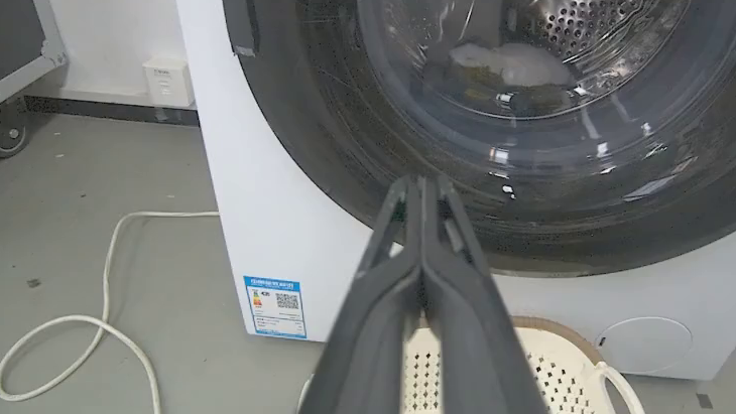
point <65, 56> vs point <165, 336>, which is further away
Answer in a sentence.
When point <65, 56> and point <165, 336> are compared by camera distance, the farther is point <65, 56>.
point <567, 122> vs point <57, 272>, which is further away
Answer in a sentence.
When point <567, 122> and point <57, 272> are compared by camera distance, the farther is point <57, 272>.
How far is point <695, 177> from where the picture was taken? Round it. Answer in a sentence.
The distance between the lens and point <695, 177> is 0.38 meters.
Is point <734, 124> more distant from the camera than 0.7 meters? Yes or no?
no
